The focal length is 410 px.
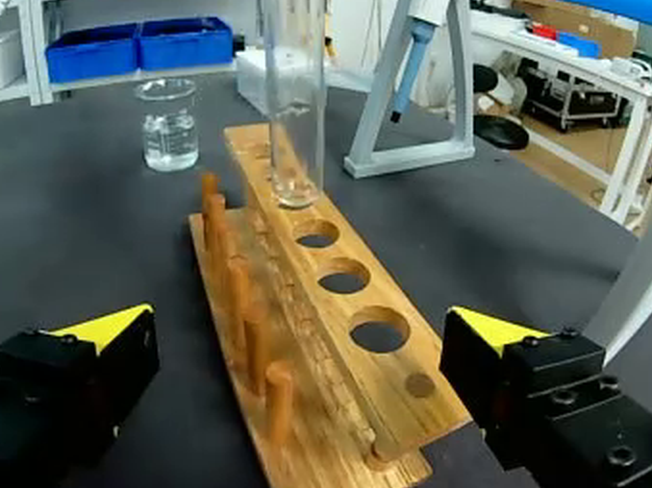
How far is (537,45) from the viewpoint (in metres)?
1.53

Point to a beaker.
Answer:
(170, 125)

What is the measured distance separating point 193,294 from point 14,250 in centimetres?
17.1

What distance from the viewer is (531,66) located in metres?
2.73

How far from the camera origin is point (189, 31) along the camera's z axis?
1777 millimetres

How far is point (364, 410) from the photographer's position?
0.394 ft

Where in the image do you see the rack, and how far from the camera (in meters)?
(324, 319), 0.144 meters

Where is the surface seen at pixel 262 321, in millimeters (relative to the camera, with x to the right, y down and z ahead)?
(-25, 32, 164)

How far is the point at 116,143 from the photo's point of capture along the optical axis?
17.31 inches

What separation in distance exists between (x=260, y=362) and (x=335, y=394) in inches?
1.88

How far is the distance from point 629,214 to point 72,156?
243.7 cm

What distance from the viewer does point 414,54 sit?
29.7 cm

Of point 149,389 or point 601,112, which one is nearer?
point 149,389

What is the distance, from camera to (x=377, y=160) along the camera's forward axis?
1.338 ft

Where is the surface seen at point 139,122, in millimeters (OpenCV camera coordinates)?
(-254, -159, 492)

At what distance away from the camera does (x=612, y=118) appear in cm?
297.2

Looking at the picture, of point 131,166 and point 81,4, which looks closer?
point 131,166

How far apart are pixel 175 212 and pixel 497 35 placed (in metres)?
1.99

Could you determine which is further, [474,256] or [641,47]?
[641,47]
